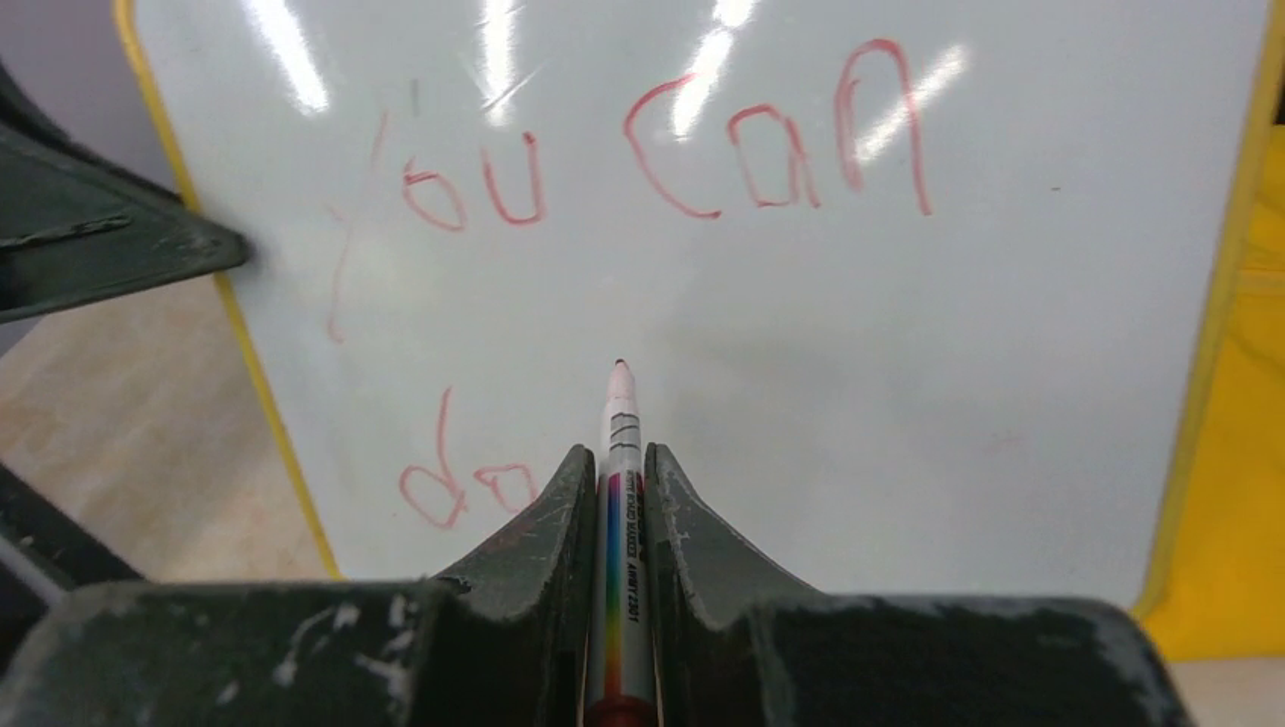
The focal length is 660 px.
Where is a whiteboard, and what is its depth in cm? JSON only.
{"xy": [858, 208], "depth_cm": 20.5}
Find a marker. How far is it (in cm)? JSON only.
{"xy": [622, 677], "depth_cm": 8.7}
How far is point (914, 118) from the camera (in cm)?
19.2
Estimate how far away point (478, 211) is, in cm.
22.8
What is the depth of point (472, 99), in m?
0.214
